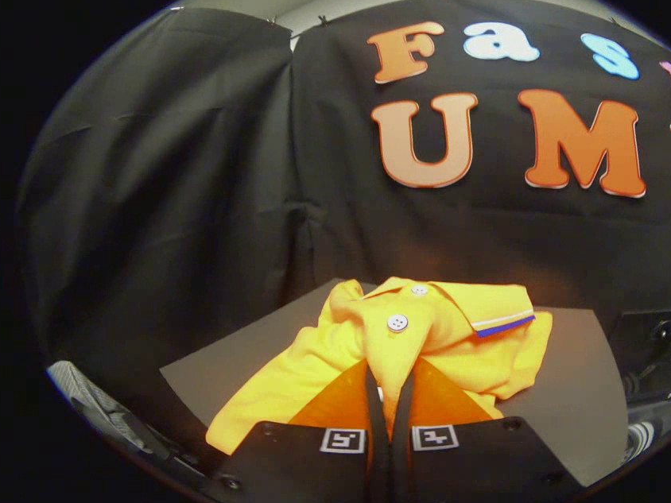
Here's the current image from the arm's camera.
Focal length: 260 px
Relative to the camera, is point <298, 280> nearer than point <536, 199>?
no
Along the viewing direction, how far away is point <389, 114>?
64.8 cm
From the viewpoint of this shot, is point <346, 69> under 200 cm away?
yes
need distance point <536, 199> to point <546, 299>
31.0 cm
